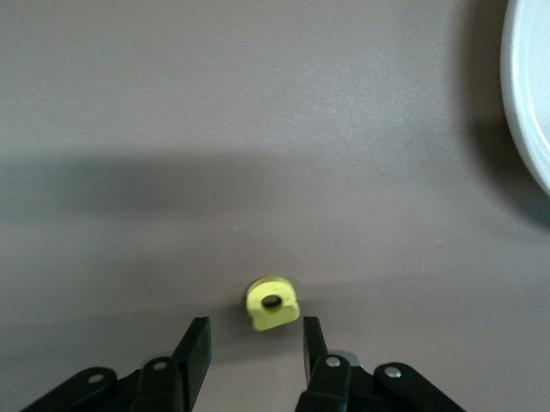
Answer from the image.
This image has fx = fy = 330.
From the camera, how far is the cream-white plate at <529, 95> (centimeters)? 16.4 centimetres
Which object lies further away from the lens, point <430, 256> or point <237, 85>? point <430, 256>
Work out how far point <228, 344> is from the camera's viewpoint. [centimeters] 18.4 centimetres
Straight-line distance, point <435, 116> to the cream-white plate at <529, 95> (centimeters)? 4.5 centimetres
